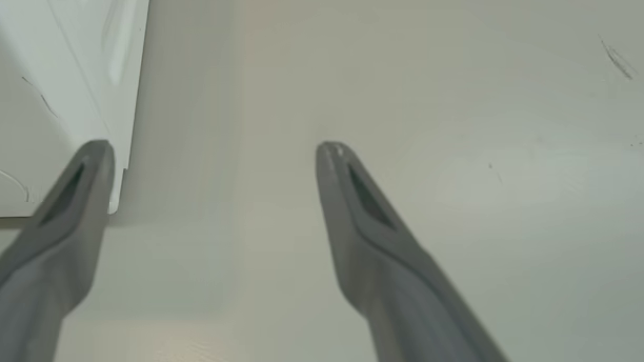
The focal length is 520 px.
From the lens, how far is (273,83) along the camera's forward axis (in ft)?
1.568

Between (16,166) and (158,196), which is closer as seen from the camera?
(16,166)

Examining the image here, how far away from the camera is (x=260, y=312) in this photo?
379mm

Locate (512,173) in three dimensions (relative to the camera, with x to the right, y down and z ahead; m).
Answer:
(0.147, -0.008, 0.457)

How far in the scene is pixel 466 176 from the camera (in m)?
0.451

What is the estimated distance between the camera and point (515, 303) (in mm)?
406

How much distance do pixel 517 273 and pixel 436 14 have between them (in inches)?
10.28

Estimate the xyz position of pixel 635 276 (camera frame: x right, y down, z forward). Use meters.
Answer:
(0.212, 0.063, 0.426)

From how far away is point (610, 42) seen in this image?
1.761ft

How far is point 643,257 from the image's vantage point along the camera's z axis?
43.3 cm

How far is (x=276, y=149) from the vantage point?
443 millimetres

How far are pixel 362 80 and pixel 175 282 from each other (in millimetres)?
247

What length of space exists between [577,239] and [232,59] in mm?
312

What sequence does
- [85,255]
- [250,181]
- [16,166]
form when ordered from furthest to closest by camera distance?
[250,181] → [16,166] → [85,255]

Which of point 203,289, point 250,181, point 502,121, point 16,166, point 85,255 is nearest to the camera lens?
point 85,255

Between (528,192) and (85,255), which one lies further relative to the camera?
(528,192)

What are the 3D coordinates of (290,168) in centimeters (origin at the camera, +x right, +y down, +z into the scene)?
(-2.6, -1.0, 43.7)

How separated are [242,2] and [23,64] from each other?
341mm

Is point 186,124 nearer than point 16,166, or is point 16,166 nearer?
point 16,166

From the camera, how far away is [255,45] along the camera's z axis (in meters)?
0.498

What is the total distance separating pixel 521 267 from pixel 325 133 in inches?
6.75

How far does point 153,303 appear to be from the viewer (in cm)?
37.1

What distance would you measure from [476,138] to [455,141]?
18 mm
